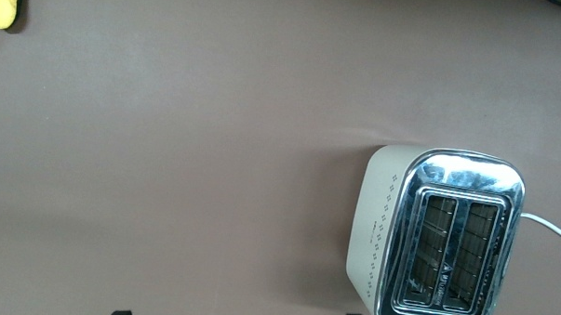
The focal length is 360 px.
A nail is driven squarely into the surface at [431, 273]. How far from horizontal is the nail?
9°.
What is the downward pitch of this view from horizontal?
85°.
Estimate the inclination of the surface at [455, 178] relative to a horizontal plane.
4°.
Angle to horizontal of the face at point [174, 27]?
0°.
